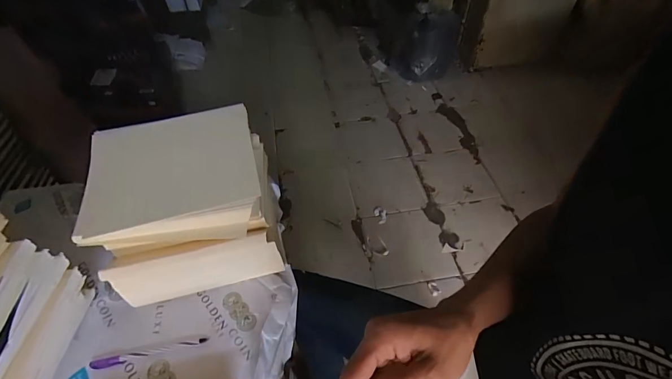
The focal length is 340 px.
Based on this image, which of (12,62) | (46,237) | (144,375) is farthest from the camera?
(12,62)

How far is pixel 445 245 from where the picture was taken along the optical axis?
131.4 centimetres

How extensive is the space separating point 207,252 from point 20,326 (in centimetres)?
19.2

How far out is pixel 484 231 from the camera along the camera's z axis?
1.345 metres

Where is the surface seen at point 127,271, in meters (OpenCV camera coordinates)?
(-0.267, 0.105, 0.442)

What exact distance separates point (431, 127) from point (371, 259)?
838 mm

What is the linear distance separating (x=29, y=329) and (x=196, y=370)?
0.183m

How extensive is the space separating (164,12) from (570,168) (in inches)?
91.85

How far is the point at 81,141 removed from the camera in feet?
4.797

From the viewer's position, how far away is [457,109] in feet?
6.390

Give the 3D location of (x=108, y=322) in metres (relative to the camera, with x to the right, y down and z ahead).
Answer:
(-0.317, 0.185, 0.479)

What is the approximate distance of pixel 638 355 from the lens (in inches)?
8.60

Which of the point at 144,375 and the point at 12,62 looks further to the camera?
the point at 12,62

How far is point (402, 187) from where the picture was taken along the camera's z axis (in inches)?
64.09

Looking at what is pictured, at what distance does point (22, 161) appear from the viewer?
1.123m

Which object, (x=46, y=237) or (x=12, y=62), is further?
(x=12, y=62)

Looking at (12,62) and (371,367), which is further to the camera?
(12,62)

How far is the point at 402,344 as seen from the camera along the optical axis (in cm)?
26.6

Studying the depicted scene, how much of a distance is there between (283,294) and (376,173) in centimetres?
115.0

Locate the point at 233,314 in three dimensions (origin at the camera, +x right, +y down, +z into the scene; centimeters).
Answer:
(-14.4, 17.5, 48.3)

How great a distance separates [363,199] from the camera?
1.622 metres

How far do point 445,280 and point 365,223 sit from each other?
35.7cm

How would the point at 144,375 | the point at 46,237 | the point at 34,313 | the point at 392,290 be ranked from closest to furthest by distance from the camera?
1. the point at 34,313
2. the point at 144,375
3. the point at 46,237
4. the point at 392,290
